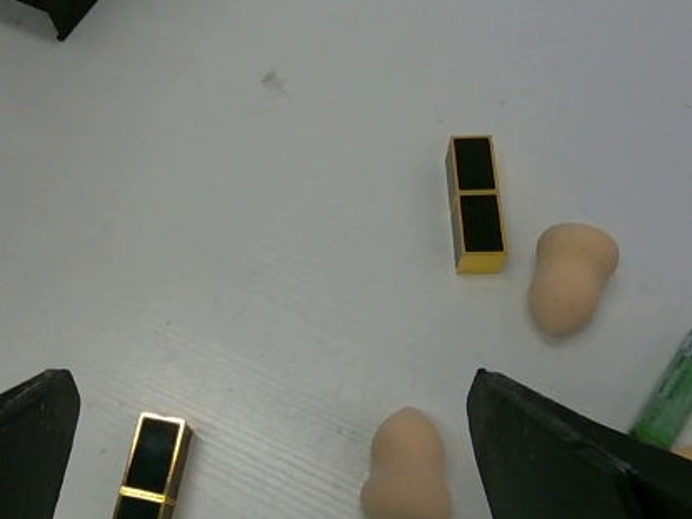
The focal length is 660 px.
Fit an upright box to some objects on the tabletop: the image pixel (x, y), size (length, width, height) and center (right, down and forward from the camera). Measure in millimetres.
1. beige peanut-shaped object: [574, 262]; [50, 36, 34]; [108, 14, 338] mm
2. black and gold box: [476, 207]; [73, 25, 21]; [66, -27, 365] mm

